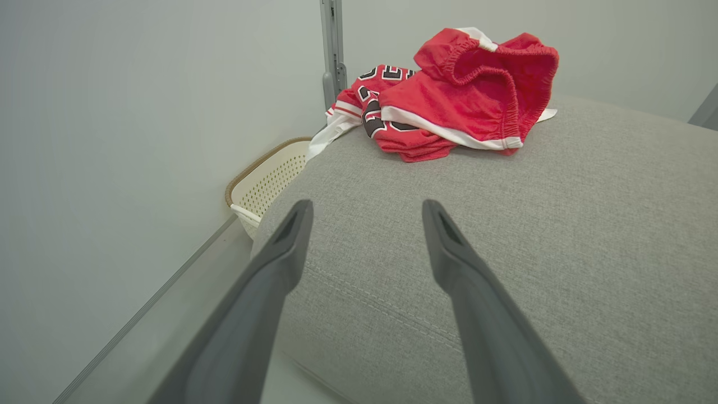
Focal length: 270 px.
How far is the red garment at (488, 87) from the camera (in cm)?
32.0
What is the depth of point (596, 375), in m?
0.178
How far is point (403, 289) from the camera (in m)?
0.228
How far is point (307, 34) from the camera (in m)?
0.734
